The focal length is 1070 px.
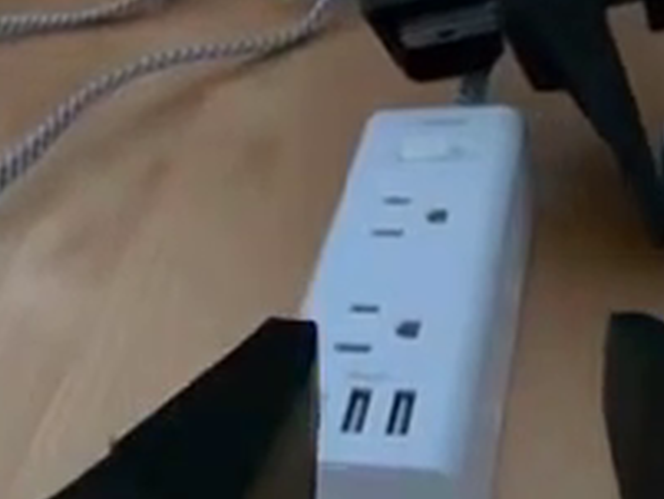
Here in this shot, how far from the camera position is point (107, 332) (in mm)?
344

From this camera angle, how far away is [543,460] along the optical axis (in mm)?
273

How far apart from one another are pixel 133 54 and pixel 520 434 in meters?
0.278

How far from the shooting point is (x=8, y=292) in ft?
1.215

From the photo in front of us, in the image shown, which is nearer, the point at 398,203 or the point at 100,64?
the point at 398,203

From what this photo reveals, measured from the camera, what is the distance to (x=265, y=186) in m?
0.384

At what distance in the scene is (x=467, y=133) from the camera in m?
0.311

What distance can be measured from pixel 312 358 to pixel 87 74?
0.403 metres

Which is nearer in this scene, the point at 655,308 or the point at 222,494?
the point at 222,494

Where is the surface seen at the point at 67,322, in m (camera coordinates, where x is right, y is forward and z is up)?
(-0.086, 0.353, -0.023)

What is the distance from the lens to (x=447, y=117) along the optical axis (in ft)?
1.045

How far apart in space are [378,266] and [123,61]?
0.807ft

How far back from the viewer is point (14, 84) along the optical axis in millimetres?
486

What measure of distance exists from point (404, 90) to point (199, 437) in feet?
1.128

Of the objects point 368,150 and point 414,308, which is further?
point 368,150

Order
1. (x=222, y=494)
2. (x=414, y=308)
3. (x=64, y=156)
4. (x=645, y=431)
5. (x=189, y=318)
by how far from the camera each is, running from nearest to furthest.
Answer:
(x=222, y=494) → (x=645, y=431) → (x=414, y=308) → (x=189, y=318) → (x=64, y=156)

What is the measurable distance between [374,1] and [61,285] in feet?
0.471

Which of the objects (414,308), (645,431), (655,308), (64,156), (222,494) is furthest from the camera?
(64,156)

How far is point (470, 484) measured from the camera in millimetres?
241

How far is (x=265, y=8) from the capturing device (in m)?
0.486

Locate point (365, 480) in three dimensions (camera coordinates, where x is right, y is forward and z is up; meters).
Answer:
(0.007, 0.236, -0.050)

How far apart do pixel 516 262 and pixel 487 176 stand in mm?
27

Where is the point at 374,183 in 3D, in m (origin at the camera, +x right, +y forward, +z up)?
(0.012, 0.303, 0.019)
